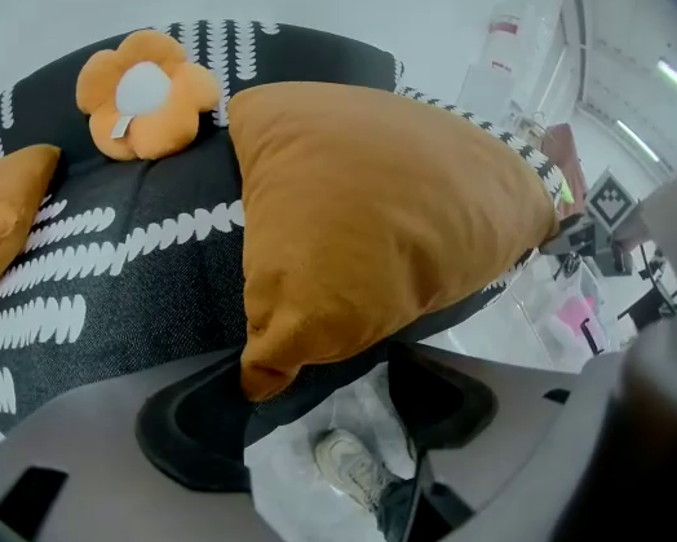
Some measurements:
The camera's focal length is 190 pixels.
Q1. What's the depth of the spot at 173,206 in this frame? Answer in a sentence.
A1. Relative to the camera, the spot at 173,206 sits at a depth of 0.171 m.

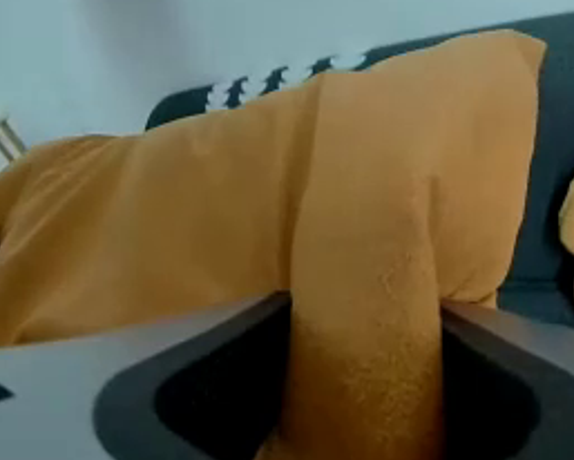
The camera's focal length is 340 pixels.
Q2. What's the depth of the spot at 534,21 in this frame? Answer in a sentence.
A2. Relative to the camera, the spot at 534,21 sits at a depth of 0.199 m.

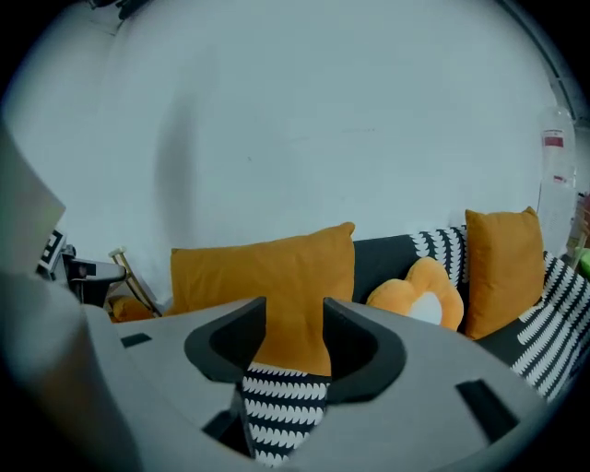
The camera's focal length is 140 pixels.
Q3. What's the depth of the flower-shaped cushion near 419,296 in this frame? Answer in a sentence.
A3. Relative to the camera, the flower-shaped cushion near 419,296 sits at a depth of 0.246 m.

